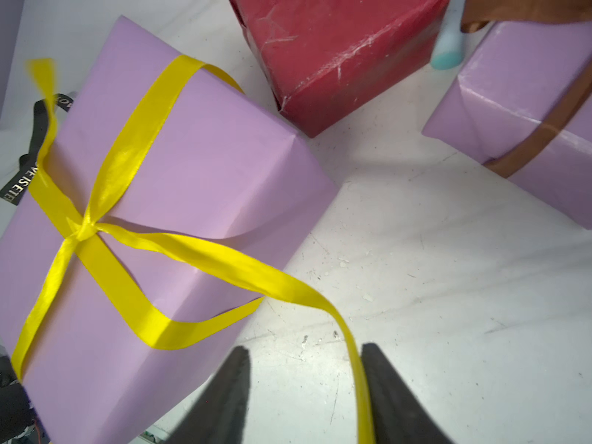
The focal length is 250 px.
Which way would you flick the yellow ribbon @ (x=197, y=250), left or right from the camera's view, to widen its gap to the knot @ (x=84, y=228)? Format: JSON
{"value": "right"}
If the image is split into two equal columns numbered 0 and 1 from the left, which holds the big lilac box @ (x=201, y=154), column 0 or column 1? Format: JSON
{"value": "column 0"}
With the least rotation, the arm should get the knot @ (x=84, y=228) off the edge of the image. Should the camera yaw right or left? Format: JSON
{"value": "right"}
If you faced the camera, which of your ears, right or left, would be farther from the yellow ribbon @ (x=197, y=250)? Format: JSON
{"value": "left"}
